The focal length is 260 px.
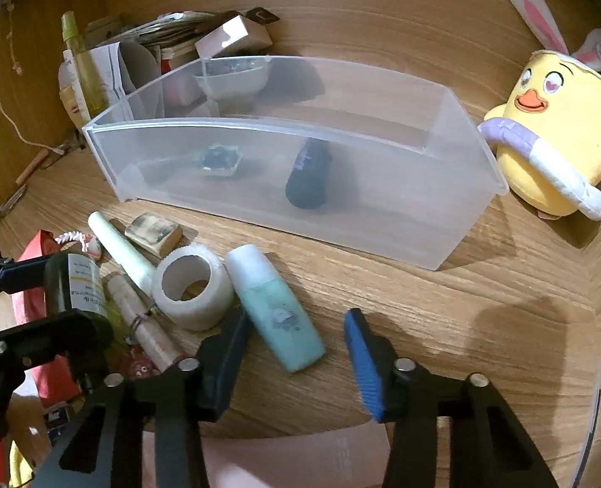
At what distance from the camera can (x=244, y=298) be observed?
117mm

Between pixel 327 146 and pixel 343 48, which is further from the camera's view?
pixel 343 48

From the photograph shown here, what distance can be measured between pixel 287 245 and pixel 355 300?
2.10 inches

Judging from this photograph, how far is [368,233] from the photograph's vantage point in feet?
0.465

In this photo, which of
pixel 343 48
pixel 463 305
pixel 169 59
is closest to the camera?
pixel 463 305

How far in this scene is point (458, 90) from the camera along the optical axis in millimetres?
243

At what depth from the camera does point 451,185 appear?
97 mm

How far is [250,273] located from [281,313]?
25 millimetres

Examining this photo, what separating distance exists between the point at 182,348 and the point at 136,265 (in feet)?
0.192

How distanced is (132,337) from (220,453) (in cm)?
7.2

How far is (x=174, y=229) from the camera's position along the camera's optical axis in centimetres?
15.3

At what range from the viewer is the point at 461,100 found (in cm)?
25.2

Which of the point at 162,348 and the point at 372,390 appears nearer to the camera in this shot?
the point at 372,390

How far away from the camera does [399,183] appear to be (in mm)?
107

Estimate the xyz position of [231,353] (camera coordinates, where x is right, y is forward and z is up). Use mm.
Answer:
(-25, 85, -39)

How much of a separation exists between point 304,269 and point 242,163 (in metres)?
0.068

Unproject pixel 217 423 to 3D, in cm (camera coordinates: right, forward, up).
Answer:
(-3.9, 9.5, -8.4)

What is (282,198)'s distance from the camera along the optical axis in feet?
0.459

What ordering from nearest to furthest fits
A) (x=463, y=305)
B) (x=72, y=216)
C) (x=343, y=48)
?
(x=463, y=305) → (x=72, y=216) → (x=343, y=48)

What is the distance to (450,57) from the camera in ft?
0.706

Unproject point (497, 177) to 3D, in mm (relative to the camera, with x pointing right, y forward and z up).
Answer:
(91, 90, 31)

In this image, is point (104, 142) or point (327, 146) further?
point (104, 142)

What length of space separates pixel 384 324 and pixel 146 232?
15.8cm
